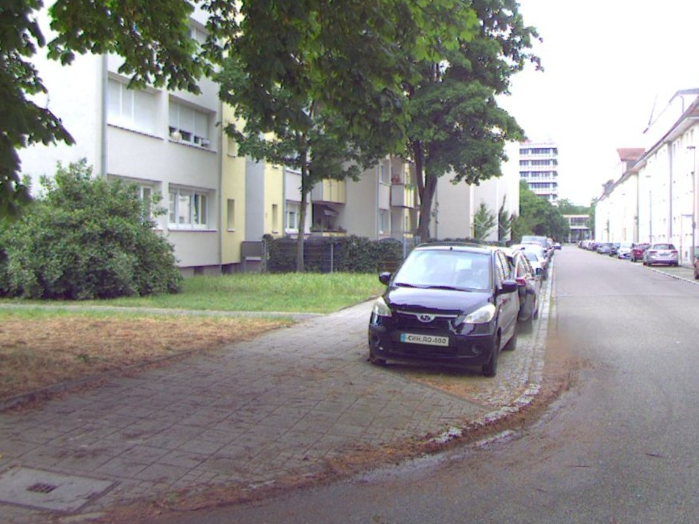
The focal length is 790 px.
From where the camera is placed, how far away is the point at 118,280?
18283mm

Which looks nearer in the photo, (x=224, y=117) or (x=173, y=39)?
(x=173, y=39)

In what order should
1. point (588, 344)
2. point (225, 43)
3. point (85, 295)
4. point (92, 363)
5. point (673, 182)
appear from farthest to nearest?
point (673, 182) > point (85, 295) > point (588, 344) > point (225, 43) > point (92, 363)

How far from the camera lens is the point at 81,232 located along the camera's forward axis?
18.1 meters

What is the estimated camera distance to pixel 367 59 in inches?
333

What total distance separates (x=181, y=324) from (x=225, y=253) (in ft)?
61.8

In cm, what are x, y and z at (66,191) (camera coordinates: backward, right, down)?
(-1858, -665, -159)

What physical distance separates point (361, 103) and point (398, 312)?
8.49 feet

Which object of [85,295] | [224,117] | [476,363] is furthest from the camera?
[224,117]

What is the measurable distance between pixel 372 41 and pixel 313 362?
3491 mm

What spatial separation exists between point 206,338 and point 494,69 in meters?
29.6

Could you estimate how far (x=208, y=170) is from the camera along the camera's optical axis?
93.2 ft

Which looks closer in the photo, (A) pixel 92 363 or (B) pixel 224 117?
(A) pixel 92 363

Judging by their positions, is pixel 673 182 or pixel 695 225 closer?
pixel 695 225

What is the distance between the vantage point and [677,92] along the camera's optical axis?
2552 inches

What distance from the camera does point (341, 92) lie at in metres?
8.08

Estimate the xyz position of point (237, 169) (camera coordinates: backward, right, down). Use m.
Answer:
(-31.19, -4.42, -3.52)

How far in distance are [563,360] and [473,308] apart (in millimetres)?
1681

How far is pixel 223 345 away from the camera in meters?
10.0

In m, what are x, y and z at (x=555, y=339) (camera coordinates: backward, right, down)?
(-12.55, 3.24, 1.17)

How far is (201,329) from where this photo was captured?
11.1 m

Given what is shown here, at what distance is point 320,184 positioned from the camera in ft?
132

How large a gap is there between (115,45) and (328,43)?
4.88m
